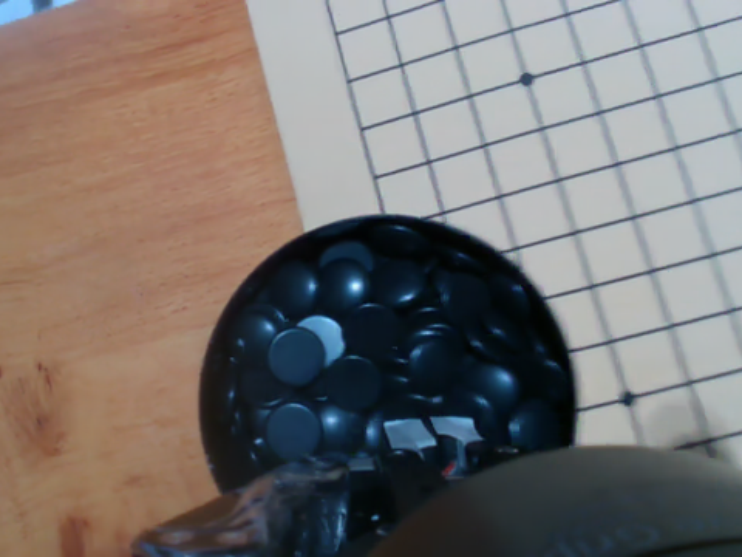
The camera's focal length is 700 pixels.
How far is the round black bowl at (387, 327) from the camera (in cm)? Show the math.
Actual size ≈ 12.2 cm
Edges: (204, 365), (553, 320)
Size in pixels = sqrt((553 - 204)^2 + (365 - 320)^2) = 352 px
Depth = focal length * actual size / size in pixels = 700 * 12.2 / 352 = 24.3 cm
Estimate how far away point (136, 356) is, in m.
0.303
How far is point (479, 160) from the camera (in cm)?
29.3
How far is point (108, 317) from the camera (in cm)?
30.7
